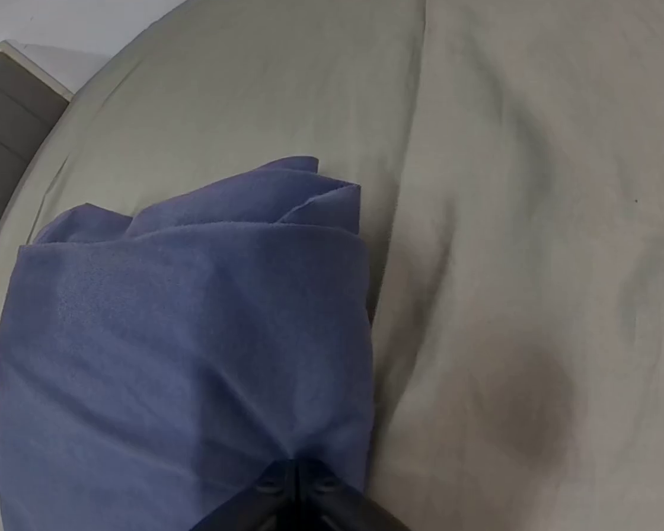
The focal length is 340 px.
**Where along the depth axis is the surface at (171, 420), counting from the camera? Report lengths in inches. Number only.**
4.0

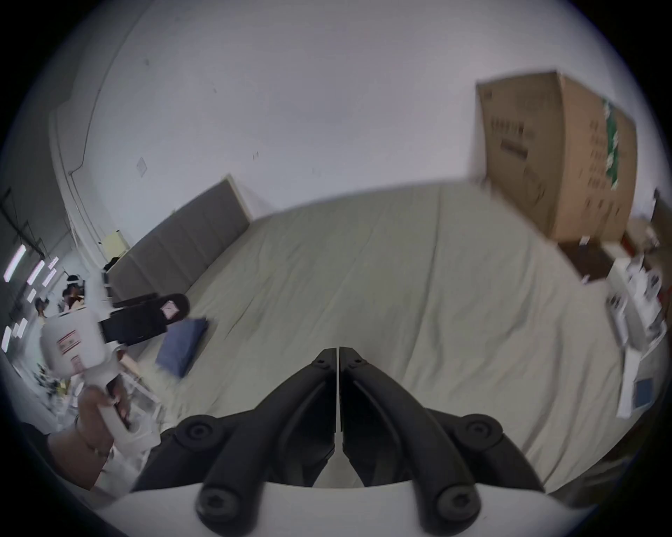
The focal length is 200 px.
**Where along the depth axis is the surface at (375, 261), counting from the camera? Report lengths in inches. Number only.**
21.7

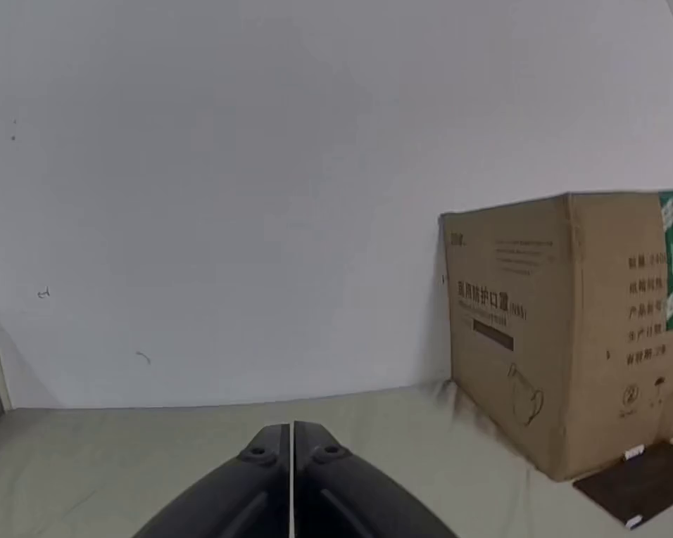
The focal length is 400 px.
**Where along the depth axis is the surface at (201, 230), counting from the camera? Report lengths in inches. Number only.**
43.0

